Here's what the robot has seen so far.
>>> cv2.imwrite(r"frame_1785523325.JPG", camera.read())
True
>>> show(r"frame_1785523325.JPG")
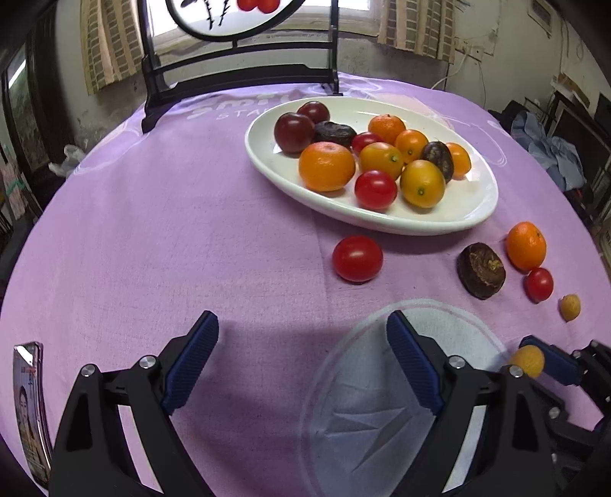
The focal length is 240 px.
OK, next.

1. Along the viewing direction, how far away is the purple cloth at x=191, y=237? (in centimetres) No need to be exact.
17
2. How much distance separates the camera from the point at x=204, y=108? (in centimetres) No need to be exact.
33
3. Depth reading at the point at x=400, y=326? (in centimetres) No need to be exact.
10
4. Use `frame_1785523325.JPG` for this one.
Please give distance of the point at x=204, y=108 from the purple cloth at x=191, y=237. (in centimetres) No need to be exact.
30
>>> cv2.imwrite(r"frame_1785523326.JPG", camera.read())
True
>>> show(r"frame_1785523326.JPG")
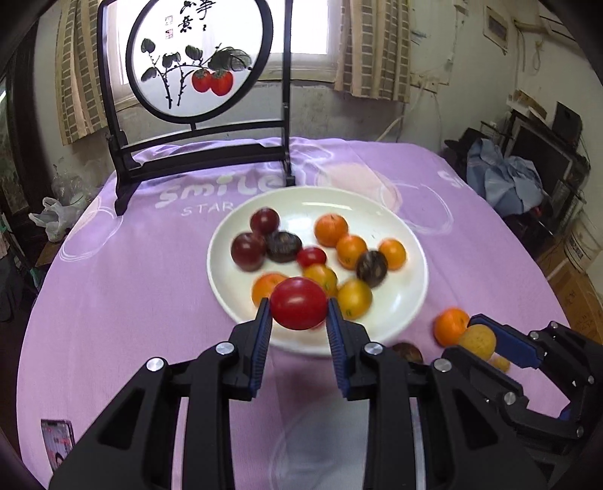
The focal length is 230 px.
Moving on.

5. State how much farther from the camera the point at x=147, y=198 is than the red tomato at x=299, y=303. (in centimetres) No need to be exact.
27
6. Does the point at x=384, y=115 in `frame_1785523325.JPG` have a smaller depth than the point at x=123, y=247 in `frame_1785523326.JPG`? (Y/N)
Y
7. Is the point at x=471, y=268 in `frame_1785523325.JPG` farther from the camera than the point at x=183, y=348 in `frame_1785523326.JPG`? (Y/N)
N
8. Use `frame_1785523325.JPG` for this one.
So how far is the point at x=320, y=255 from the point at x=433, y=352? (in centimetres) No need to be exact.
10
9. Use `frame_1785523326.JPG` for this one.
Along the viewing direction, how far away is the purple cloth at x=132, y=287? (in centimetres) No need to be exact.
24
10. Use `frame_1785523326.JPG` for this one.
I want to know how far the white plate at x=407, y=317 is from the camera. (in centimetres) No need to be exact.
20
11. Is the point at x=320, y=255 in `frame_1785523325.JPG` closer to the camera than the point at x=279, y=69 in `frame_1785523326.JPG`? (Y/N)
Y
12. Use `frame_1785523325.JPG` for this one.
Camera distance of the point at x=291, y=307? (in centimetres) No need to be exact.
14
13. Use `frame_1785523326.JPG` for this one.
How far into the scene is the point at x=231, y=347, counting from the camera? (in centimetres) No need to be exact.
8
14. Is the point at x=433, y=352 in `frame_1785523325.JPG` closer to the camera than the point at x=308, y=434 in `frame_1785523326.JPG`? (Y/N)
Y
